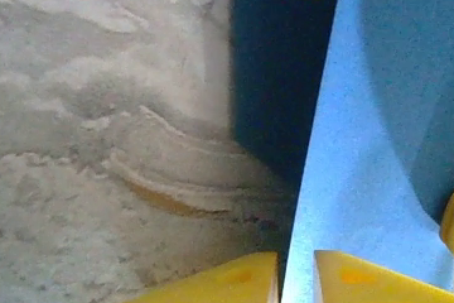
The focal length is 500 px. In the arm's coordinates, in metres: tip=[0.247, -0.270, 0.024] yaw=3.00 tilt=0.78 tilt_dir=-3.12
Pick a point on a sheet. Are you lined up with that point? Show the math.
Sheet: at (433, 42)
Spot straight below the gripper: (256, 253)
Error right in the image ≈ 0.055 m
Error up in the image ≈ 0.035 m
Image right, in the arm's axes = (cos(yaw), sin(yaw)) = (cos(3.00), sin(3.00)) = (-0.990, 0.141)
Image up, in the arm's axes = (-sin(yaw), cos(yaw)) = (-0.141, -0.990)
Move = error right × image right + error up × image up = 0.055 × (-0.990, 0.141) + 0.035 × (-0.141, -0.990) = (-0.059, -0.027) m
Target = tip + move = (0.247, -0.270) + (-0.059, -0.027) = (0.188, -0.297) m
Length of the move = √((-0.059)² + (-0.027)²) = 0.065 m
Lined up (within 0.02 m)? 0.065 ≥ 0.02, so no
